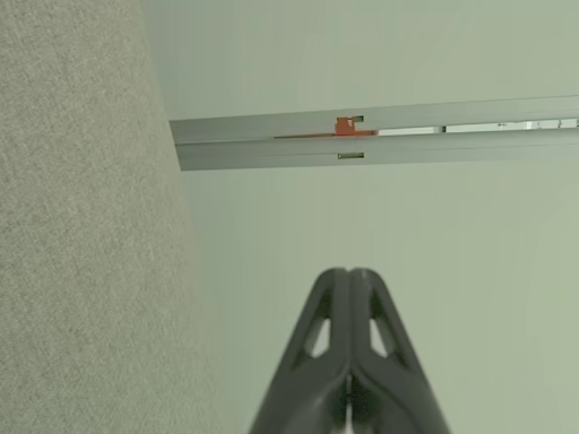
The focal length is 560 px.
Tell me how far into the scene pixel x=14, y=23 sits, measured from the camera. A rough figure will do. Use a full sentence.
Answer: The distance from the camera to pixel x=14, y=23 is 9 in.
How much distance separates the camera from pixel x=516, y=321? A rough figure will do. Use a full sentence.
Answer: In this image, the depth of pixel x=516, y=321 is roughly 33 in.
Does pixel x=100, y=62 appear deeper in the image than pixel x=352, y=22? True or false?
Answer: False
